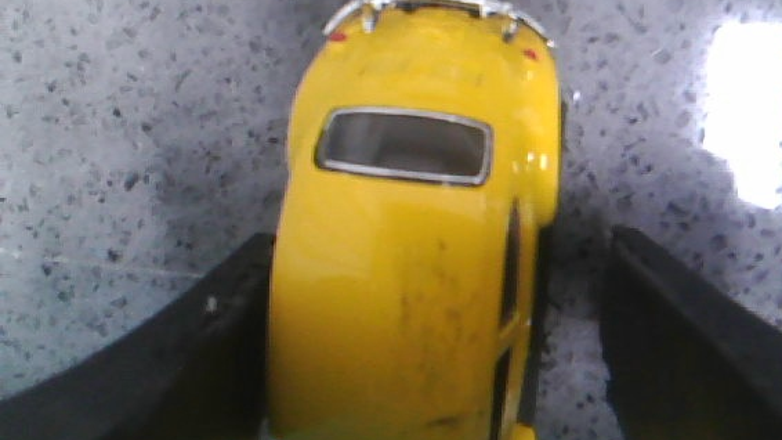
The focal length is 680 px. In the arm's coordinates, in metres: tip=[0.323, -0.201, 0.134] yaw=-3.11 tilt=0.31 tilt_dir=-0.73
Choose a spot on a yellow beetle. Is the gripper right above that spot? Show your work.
Yellow beetle: pixel (424, 134)
Spot straight below the gripper: (440, 314)
Offset right in the picture ≈ 0.000 m
Offset up in the picture ≈ 0.035 m
Picture right, in the arm's axes = (cos(yaw), sin(yaw)) = (cos(-3.11), sin(-3.11)) = (-1.000, -0.032)
Picture up, in the arm's axes = (-sin(yaw), cos(yaw)) = (0.032, -1.000)
Move = offset right * picture right + offset up * picture up = 0.000 * (-1.000, -0.032) + 0.035 * (0.032, -1.000) = (0.001, -0.035) m
Target = tip + move = (0.323, -0.201) + (0.001, -0.035) = (0.324, -0.236) m
Distance to move = sqrt(0.001^2 + (-0.035)^2) = 0.035 m
Lined up (within 0.02 m)? 0.035 >= 0.02, so no
